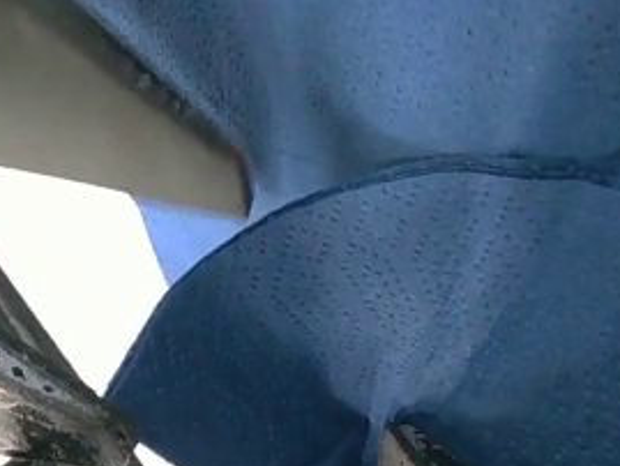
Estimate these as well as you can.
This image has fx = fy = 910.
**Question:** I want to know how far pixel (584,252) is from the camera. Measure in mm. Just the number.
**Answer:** 98

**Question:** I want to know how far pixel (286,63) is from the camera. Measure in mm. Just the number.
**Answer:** 134

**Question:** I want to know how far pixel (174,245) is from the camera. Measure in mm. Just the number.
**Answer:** 197

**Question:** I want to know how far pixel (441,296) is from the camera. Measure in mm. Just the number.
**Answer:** 125

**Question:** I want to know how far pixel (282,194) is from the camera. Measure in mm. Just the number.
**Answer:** 151

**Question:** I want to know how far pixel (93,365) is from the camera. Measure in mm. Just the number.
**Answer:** 351

